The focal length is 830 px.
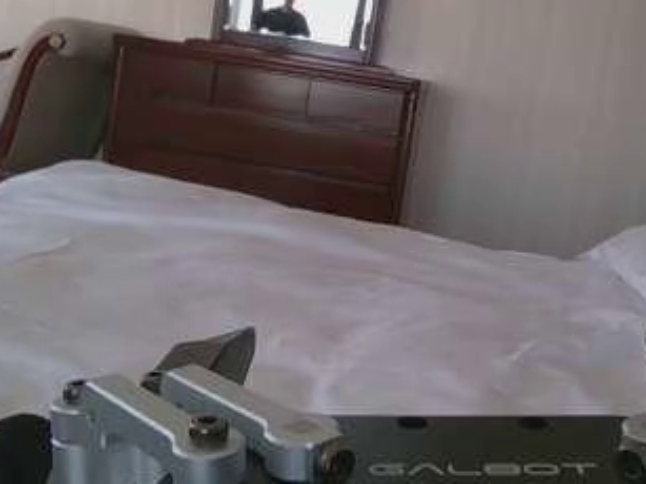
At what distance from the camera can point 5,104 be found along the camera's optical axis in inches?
116.94

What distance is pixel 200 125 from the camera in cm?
311.2

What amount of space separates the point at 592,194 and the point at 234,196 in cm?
226.2

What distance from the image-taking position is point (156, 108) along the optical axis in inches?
123.30

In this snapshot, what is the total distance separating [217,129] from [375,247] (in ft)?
6.178

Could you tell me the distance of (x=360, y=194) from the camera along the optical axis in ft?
10.003

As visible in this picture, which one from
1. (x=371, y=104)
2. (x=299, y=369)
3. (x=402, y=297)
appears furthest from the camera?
(x=371, y=104)

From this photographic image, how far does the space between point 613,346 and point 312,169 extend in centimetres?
219.6

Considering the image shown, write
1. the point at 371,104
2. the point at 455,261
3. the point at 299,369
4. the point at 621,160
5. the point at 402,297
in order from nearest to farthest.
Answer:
the point at 299,369 < the point at 402,297 < the point at 455,261 < the point at 371,104 < the point at 621,160

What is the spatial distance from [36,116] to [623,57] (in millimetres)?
2292

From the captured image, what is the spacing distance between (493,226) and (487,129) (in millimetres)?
413

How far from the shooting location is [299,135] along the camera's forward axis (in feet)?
10.008

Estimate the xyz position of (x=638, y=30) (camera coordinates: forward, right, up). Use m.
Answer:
(3.206, 1.295, 0.866)

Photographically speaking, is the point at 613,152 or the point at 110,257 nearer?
the point at 110,257

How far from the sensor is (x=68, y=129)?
3.318 m

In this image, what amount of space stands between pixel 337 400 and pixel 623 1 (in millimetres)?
2976

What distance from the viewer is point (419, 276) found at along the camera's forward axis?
1175 millimetres

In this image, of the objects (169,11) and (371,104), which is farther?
(169,11)

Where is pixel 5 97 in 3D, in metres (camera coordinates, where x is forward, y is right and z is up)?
(2.972, -1.104, 0.511)

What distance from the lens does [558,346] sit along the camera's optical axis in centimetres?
89.8

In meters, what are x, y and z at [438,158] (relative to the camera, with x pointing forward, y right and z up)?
(3.460, 0.493, 0.354)

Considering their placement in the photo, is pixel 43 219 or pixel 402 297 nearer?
pixel 402 297

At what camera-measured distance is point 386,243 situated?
4.501 ft
